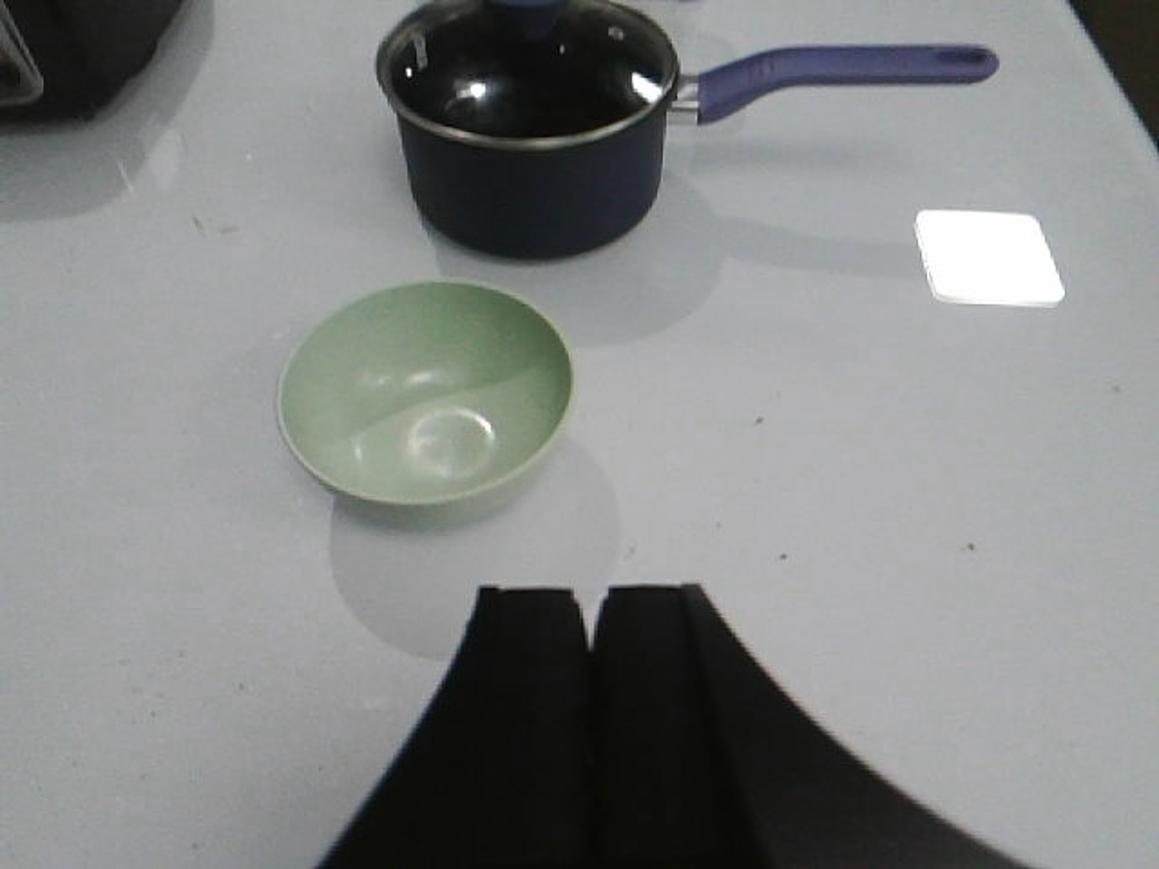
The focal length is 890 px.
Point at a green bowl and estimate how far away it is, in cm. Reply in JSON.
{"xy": [424, 399], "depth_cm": 47.3}
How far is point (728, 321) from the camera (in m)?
0.506
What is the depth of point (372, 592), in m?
0.403
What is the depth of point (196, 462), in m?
0.445
